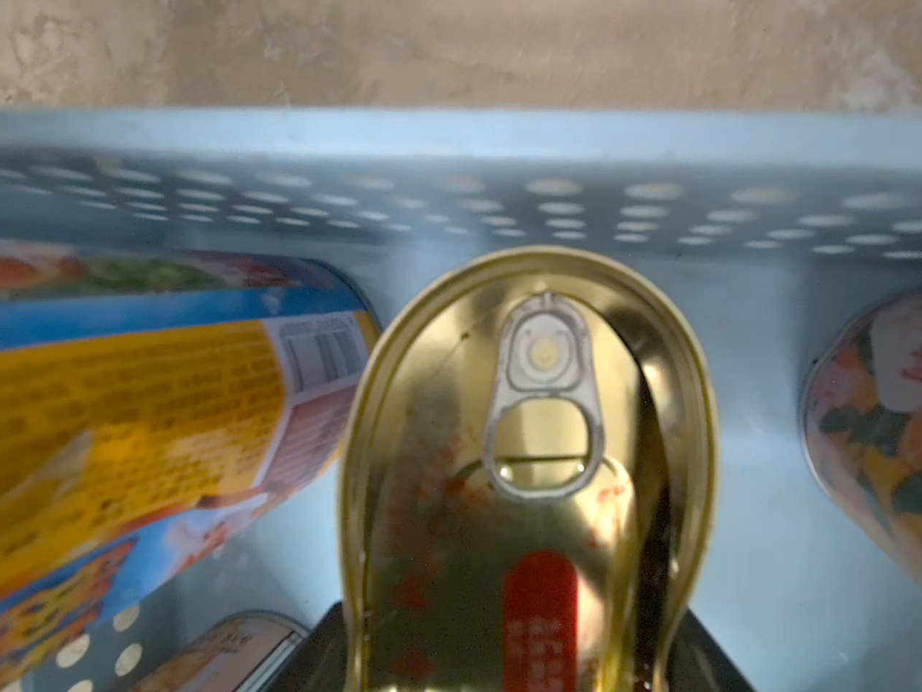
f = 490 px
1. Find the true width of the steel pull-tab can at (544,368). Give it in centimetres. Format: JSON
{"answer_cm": 1.7}
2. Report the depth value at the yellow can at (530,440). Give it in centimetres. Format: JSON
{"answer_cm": 7.9}
